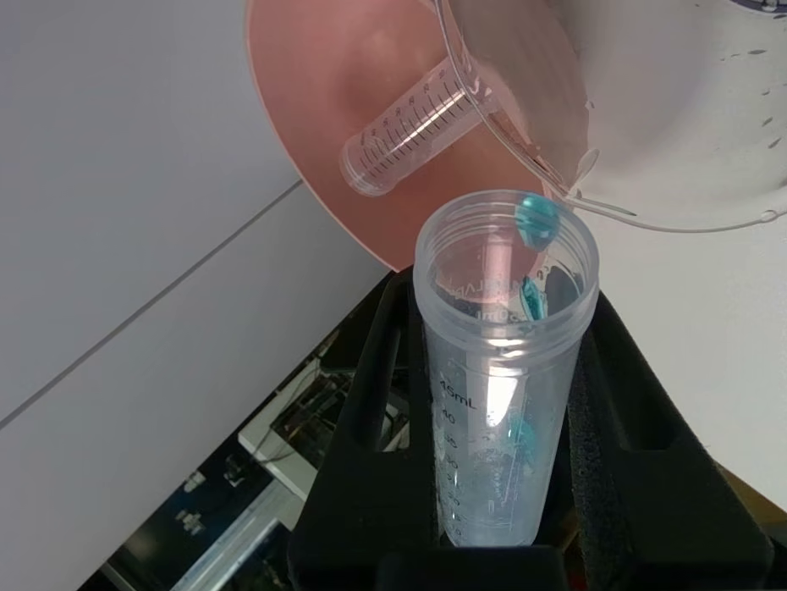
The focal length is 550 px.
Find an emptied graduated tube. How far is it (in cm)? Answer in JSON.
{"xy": [432, 115], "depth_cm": 22.1}
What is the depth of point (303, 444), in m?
2.54
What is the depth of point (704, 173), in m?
0.22
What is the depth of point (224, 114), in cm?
32.2
